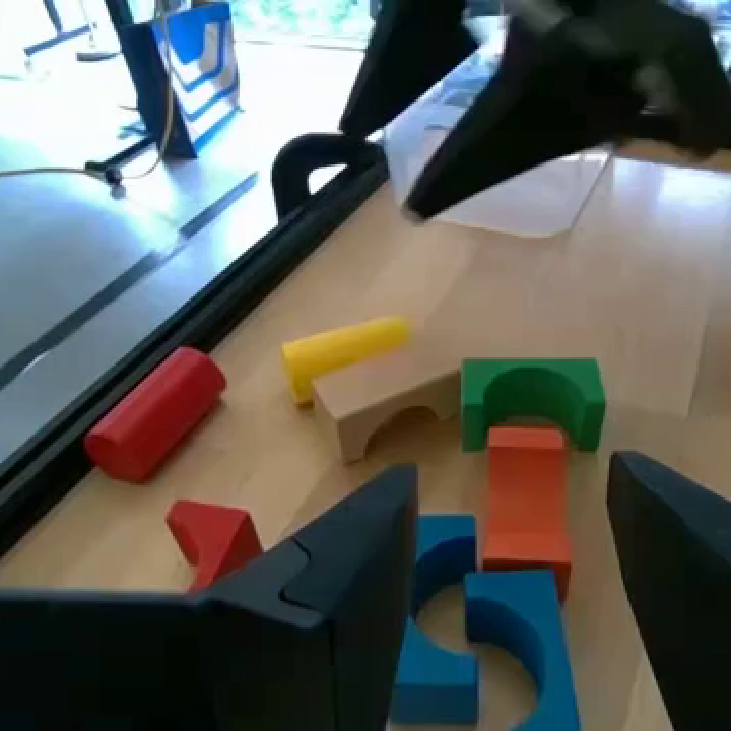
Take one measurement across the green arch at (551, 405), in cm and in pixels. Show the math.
Real size ~ 6.0 cm
Edges: (459, 405), (604, 405)
Apparent size = 604 - 459 = 145 px
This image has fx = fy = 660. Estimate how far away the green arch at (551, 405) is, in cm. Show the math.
Depth = focal length * real size / apparent size = 660 * 6.0 / 145 = 27.3 cm
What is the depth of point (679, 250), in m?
0.411
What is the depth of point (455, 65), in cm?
28.5
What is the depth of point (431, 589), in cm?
23.8
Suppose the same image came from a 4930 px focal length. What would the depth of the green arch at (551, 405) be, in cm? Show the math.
Depth = focal length * real size / apparent size = 4930 * 6.0 / 145 = 204.0 cm
